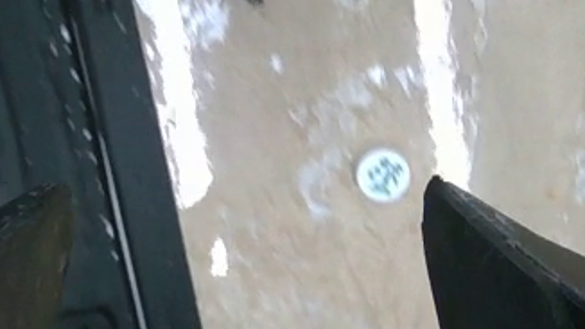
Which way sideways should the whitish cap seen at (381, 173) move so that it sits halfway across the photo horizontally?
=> left
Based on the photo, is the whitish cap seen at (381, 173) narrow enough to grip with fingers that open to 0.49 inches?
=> no
